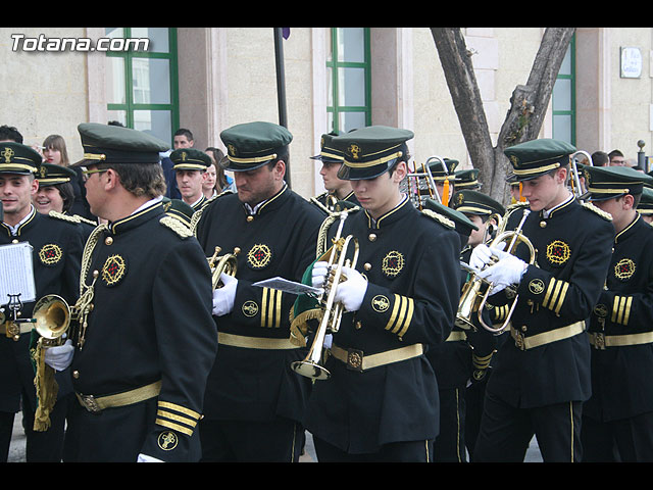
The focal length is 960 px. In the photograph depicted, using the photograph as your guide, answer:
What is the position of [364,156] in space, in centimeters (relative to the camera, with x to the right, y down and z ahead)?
(17, -39, 420)

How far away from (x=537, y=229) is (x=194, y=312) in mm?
2558

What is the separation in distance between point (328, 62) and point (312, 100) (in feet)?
3.24

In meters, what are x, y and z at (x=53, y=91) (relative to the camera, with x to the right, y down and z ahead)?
(-3.37, -1.90, 11.86)

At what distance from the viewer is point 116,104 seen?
12953 millimetres

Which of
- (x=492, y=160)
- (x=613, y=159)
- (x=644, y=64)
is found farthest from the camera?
(x=644, y=64)

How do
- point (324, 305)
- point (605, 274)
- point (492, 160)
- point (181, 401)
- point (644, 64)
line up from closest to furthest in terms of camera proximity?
point (181, 401) → point (324, 305) → point (605, 274) → point (492, 160) → point (644, 64)

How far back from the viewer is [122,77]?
42.7ft

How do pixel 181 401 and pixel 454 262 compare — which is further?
pixel 454 262

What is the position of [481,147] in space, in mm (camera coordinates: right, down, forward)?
(1851, -1167, 11484)

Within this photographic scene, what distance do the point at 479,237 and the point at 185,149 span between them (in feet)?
8.53

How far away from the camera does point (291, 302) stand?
4633mm

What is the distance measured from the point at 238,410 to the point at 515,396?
60.2 inches

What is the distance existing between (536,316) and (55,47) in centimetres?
849

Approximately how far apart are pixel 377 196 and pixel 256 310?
83 centimetres

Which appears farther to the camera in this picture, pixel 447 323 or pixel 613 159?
pixel 613 159

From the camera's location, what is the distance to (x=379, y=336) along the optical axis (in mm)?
4160

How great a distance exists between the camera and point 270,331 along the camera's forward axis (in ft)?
15.5

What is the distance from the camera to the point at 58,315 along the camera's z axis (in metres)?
3.58

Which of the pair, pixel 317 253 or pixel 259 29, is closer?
pixel 317 253

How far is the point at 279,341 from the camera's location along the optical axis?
4734 mm

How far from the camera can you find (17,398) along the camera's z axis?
5387mm

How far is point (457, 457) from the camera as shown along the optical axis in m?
5.91
